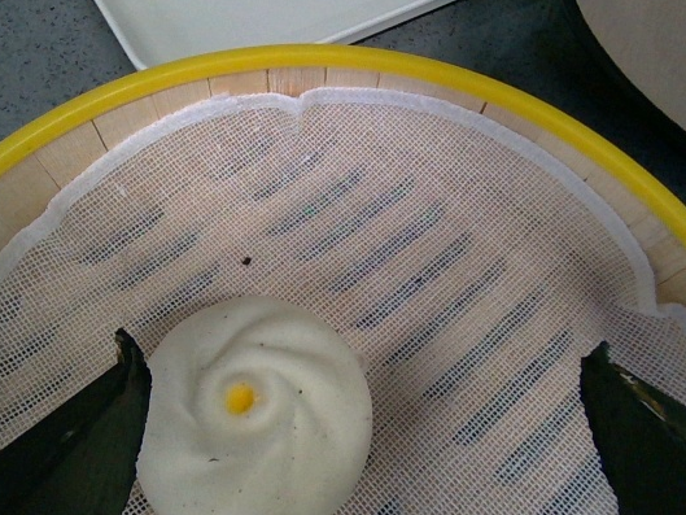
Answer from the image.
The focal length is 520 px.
depth of pixel [245, 162]
Answer in cm. No need to be exact.
17
What's the distance to pixel [388, 101] from the camera position, in cm? No need to be exact.
16
How far from the camera would you say pixel [192, 195] is, in cm? No need to be exact.
16
Which is farther out, pixel [496, 199] or pixel [108, 503]?
pixel [496, 199]
How far is pixel [515, 417] from where the picture was taken, in cm? No need to be exact.
14
